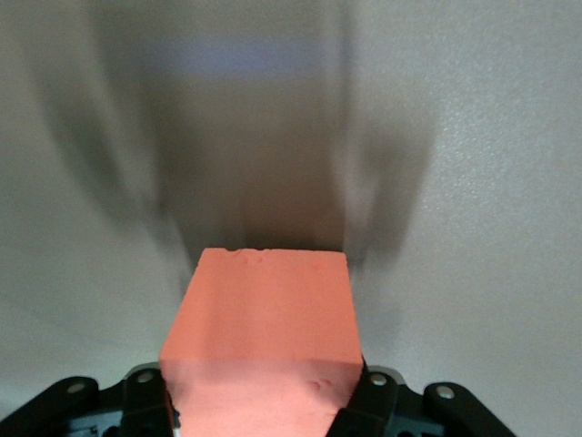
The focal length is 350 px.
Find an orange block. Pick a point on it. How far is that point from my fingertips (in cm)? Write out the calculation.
Where the fingertips would meet: pixel (271, 355), depth: about 16.4 cm
Orange block: pixel (261, 355), depth: about 10.2 cm
Forward = object depth - fingertip depth = 10.2 - 16.4 = -6.2 cm
Right of the fingertips: about 0.1 cm
Down from the fingertips: about -2.4 cm
Total distance = sqrt(forward^2 + right^2 + down^2) = sqrt((-6.2)^2 + 0.1^2 + (-2.4)^2) = 6.6 cm
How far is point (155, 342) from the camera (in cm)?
21.7
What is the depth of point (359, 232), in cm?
14.7
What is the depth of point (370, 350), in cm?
18.4
